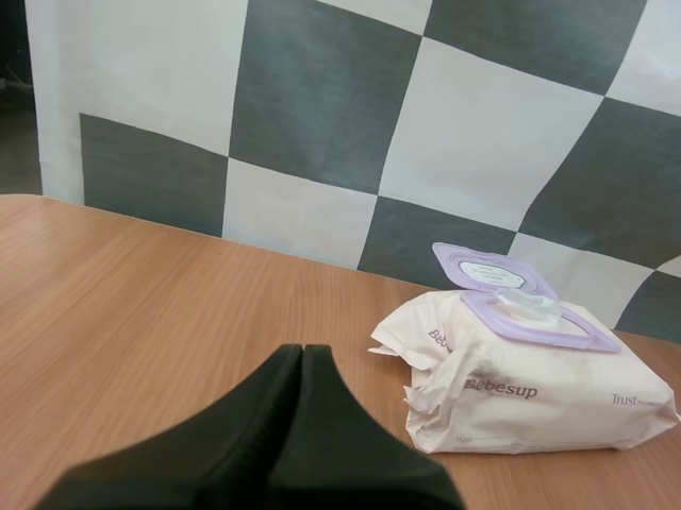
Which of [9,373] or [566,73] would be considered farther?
[566,73]

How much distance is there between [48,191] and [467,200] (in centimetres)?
46.1

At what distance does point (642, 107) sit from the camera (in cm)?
35.0

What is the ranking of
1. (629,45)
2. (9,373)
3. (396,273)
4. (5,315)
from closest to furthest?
(9,373) → (5,315) → (629,45) → (396,273)

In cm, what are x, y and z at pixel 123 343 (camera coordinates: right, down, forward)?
(-16.3, 6.5, 30.0)

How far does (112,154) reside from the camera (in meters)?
0.43

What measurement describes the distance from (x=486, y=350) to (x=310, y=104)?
0.27 meters

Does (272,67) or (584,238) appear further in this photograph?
(584,238)

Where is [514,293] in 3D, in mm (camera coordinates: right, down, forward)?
(128, 31, 317)

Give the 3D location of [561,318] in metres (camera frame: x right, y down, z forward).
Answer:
(0.165, 0.050, 0.319)

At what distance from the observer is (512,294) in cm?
31.5

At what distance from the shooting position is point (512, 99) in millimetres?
365

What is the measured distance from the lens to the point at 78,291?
13.19 inches

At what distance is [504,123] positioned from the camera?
0.38m

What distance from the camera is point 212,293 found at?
37.6 cm

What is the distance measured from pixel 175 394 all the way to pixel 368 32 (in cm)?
32.7

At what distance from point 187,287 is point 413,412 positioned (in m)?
0.23

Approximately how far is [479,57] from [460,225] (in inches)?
6.57

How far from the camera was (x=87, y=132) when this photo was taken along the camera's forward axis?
0.42 metres

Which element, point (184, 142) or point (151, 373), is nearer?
point (151, 373)

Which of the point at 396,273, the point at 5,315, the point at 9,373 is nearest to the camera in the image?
the point at 9,373

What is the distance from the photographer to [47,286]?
33.2 cm

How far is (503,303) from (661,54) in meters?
0.24
